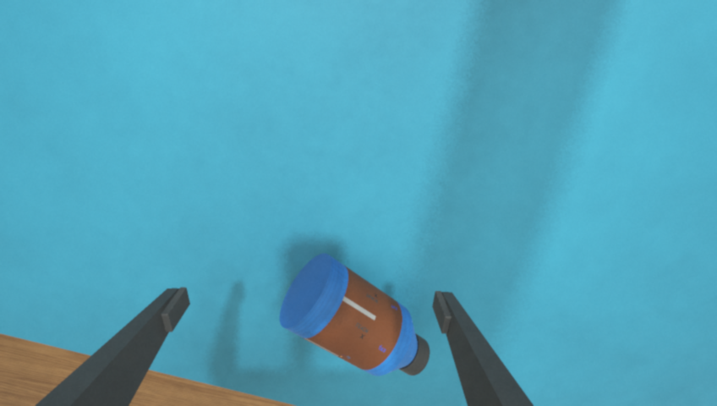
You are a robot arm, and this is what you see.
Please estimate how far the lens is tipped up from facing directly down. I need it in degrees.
29°
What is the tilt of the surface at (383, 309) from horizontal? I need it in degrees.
72°
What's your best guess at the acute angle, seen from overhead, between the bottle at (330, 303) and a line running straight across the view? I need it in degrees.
43°
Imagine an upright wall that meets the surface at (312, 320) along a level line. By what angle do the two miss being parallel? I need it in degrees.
81°
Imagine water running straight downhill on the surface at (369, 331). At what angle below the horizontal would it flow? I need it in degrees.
36°
